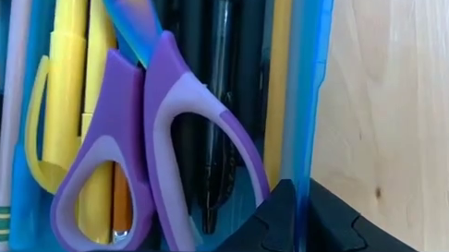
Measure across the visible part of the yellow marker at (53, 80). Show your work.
Real size: about 1.6 cm
Opposite edges: (36, 79), (82, 82)
Size in the image = sqrt((82 - 36)^2 + (82 - 79)^2) = 46 px
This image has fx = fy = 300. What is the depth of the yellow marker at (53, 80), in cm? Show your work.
Depth = focal length * real size / size in the image = 300 * 1.6 / 46 = 10.4 cm
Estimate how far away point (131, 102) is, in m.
0.099
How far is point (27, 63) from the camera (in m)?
0.111
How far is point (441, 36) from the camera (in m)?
0.118
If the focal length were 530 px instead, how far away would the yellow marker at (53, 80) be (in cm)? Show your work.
Depth = focal length * real size / size in the image = 530 * 1.6 / 46 = 18.4 cm
